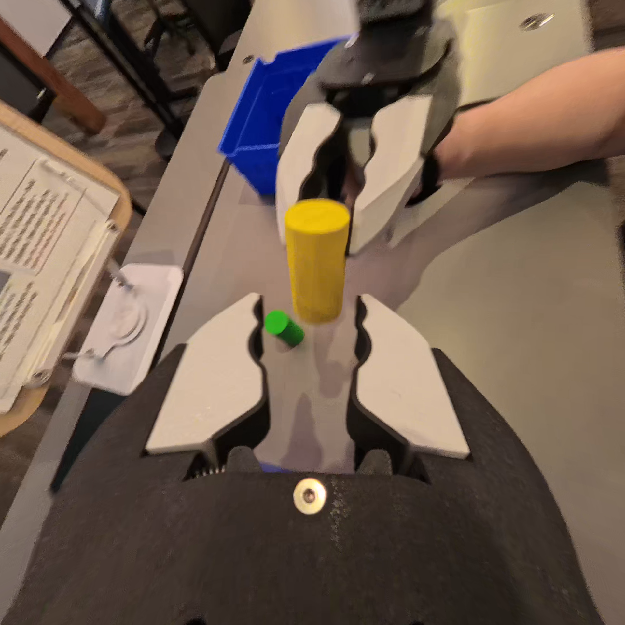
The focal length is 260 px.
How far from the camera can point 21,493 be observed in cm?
41.1

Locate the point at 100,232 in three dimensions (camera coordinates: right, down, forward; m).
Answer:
(-0.269, -0.101, 0.332)

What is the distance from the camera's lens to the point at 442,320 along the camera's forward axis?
1.042ft

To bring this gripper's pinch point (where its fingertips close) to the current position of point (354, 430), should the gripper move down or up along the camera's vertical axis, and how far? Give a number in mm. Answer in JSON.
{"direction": "down", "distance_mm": 42}

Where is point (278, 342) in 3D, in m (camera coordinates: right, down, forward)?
(-0.048, 0.043, 0.370)

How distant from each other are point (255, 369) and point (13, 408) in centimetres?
36.6

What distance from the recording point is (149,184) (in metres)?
1.862

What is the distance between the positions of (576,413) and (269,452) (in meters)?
0.326

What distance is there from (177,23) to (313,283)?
3826 mm

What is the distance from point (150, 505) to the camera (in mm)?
48

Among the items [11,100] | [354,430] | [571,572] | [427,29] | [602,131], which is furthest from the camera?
[11,100]

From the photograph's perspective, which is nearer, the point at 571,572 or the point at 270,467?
the point at 571,572

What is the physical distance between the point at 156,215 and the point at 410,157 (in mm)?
579

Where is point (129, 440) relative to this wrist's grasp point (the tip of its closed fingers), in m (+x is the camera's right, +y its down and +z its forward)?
(-0.042, 0.038, -0.083)

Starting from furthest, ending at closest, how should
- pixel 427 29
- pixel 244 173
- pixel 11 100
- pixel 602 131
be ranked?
pixel 11 100, pixel 244 173, pixel 602 131, pixel 427 29

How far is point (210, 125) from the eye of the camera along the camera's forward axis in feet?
1.975

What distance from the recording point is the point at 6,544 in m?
0.388

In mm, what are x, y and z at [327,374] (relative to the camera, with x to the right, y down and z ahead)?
(19, 80, 336)

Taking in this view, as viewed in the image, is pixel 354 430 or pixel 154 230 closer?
pixel 354 430

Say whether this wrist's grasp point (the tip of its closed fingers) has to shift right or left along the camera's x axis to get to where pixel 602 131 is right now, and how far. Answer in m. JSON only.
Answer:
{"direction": "right", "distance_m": 0.301}

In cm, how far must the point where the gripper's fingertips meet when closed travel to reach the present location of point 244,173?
37.6

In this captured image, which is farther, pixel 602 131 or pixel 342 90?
pixel 602 131

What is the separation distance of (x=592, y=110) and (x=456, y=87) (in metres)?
0.258

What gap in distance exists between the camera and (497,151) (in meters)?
0.277

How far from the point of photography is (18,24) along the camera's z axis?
3041mm

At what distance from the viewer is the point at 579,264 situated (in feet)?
0.969
